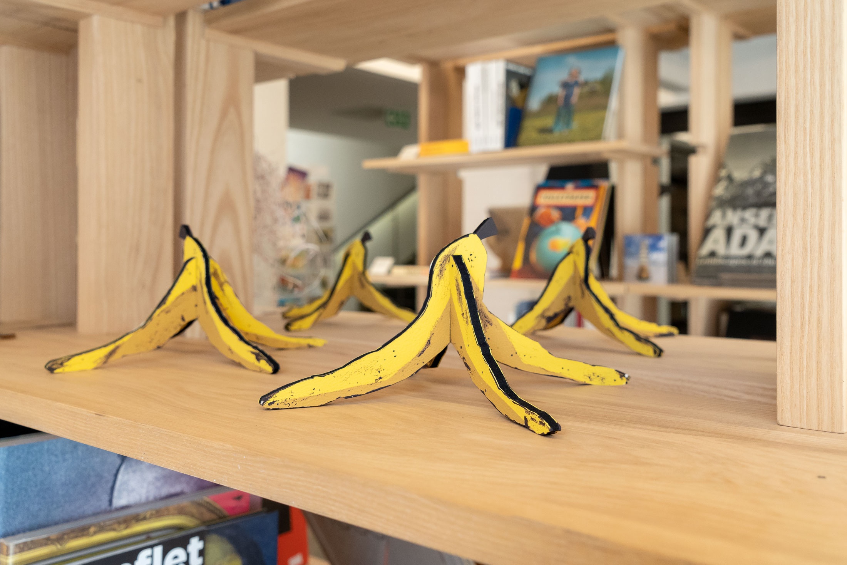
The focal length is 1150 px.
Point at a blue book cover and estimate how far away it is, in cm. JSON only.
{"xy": [650, 257], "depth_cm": 245.0}
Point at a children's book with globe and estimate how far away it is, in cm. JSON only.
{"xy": [559, 223], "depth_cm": 262.1}
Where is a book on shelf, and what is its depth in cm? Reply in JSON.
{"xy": [742, 215], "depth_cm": 234.4}
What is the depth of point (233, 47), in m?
1.629
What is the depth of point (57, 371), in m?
1.351
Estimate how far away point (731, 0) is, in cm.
237.0
